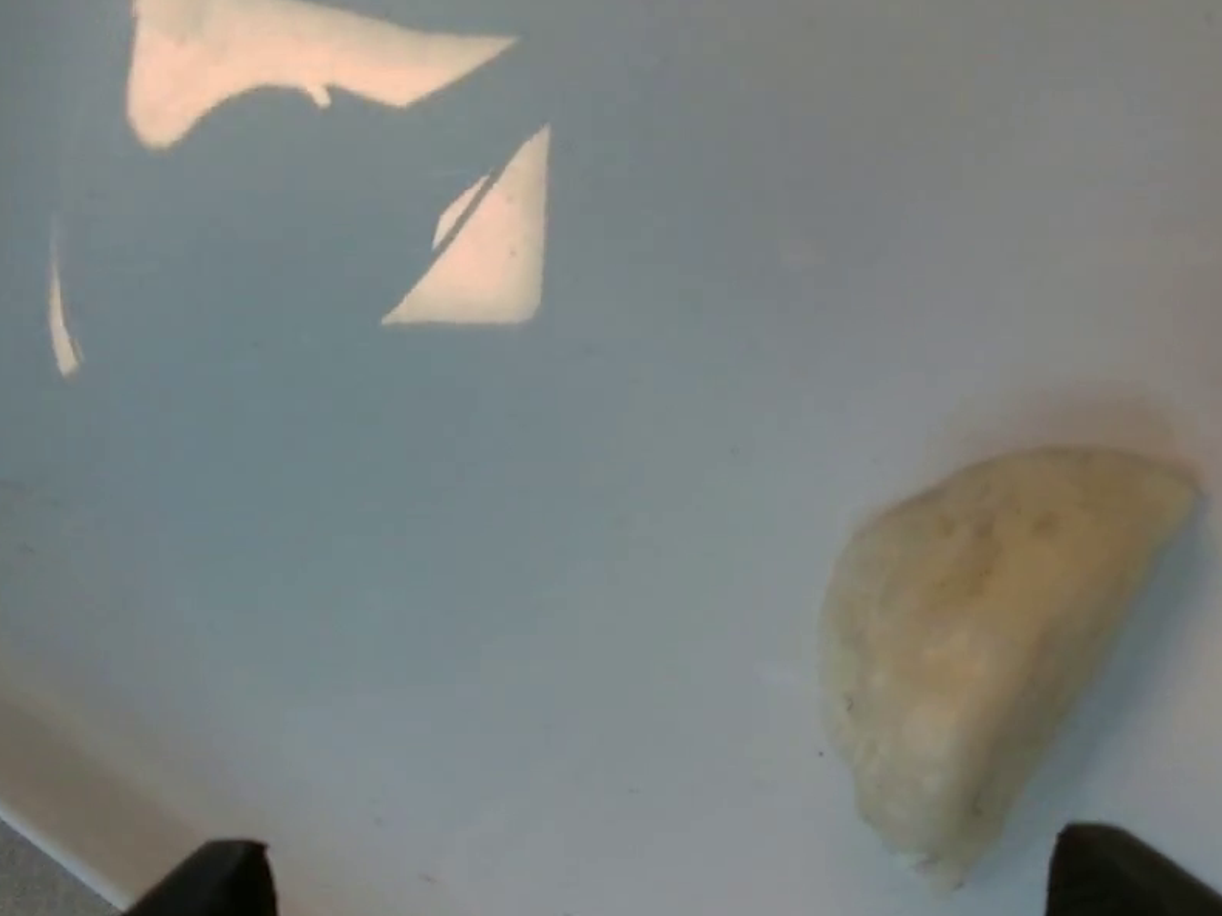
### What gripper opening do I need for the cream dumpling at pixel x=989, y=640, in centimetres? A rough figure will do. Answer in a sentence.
The estimated width of the cream dumpling at pixel x=989, y=640 is 4 cm.

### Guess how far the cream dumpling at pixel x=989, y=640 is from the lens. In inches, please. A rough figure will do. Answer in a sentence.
The camera is separated from the cream dumpling at pixel x=989, y=640 by 7 in.

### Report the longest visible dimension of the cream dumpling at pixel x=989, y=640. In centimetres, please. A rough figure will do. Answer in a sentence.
Tip to tip, the cream dumpling at pixel x=989, y=640 measures about 5 cm.

